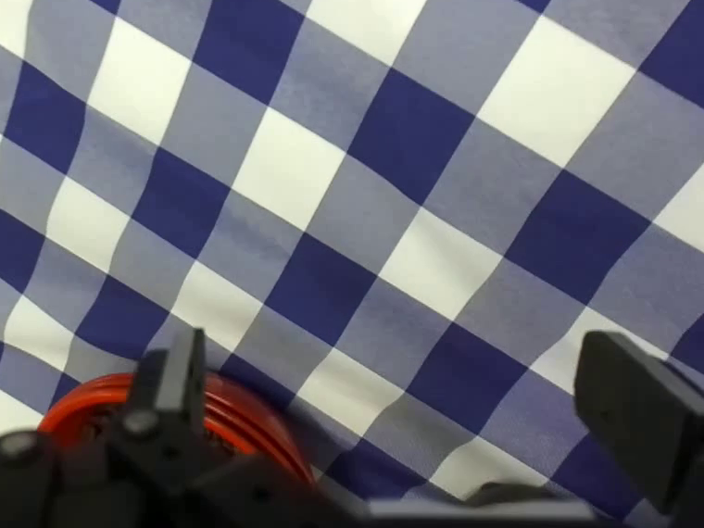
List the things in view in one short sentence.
A blue and white checkered cloth, a round red-orange container, and the dark gripper fingers are in view.
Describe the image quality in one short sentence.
The checkered pattern is clear enough to make out, while the dark gripper parts at the bottom look somewhat blurry.
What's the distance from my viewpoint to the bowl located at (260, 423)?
approximately 33.3cm
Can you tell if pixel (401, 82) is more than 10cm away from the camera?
yes
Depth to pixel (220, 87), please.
approximately 31.5cm
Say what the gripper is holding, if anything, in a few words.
Nothing clearly visible
